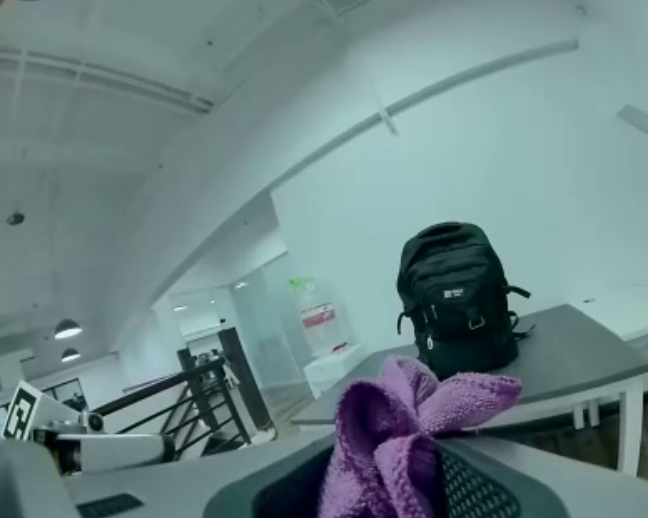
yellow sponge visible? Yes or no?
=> no
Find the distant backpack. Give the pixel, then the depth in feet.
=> 461,298, 2.1 ft
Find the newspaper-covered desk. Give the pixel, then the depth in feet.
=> not in this picture
